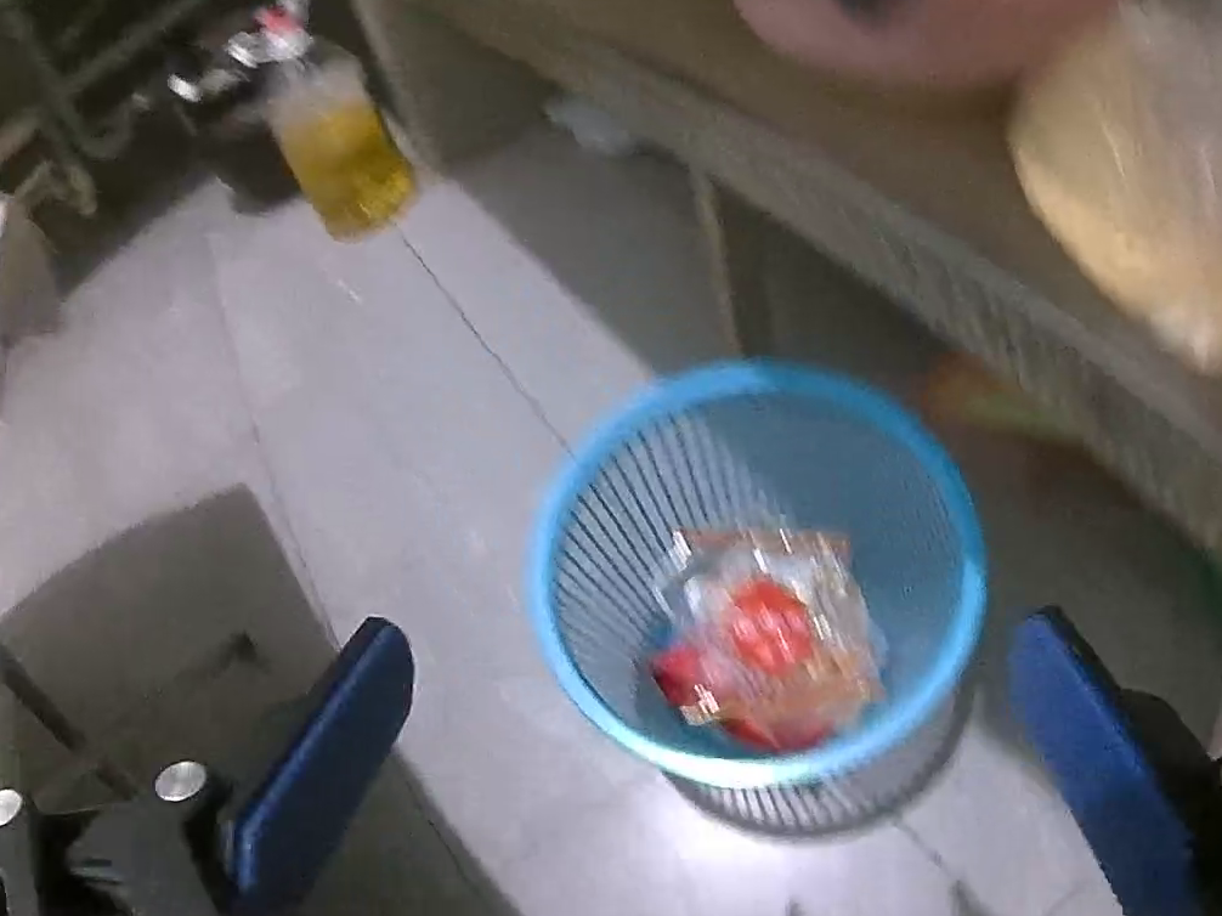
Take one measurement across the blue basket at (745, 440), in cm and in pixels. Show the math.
Real size ≈ 24.2 cm
Edge pixels: (529, 575), (984, 575)
Apparent size = 984 - 529 = 455 px
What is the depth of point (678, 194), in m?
0.950
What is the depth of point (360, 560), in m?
0.697
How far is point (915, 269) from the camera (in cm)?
33.5
